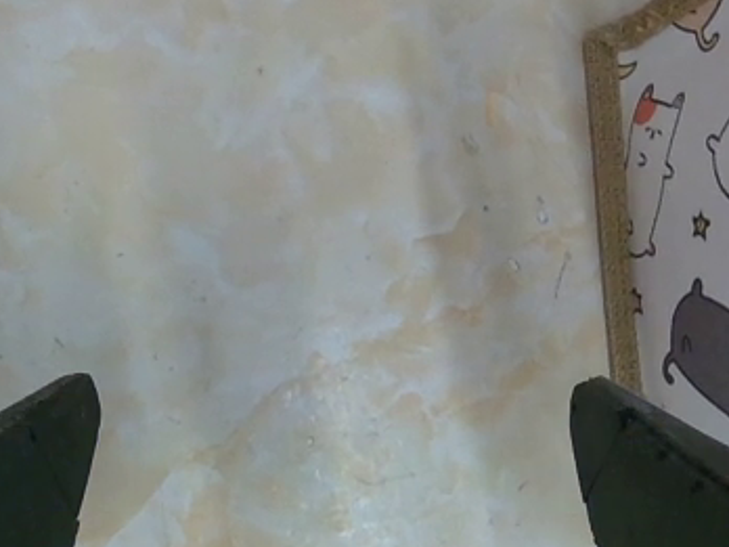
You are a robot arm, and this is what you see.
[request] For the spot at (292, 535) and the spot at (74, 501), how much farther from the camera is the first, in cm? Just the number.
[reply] 11.8
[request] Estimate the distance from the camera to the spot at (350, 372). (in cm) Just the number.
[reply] 27.4
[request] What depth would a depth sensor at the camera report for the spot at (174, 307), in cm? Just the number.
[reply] 25.3
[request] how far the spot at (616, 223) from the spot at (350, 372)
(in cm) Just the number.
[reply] 12.6
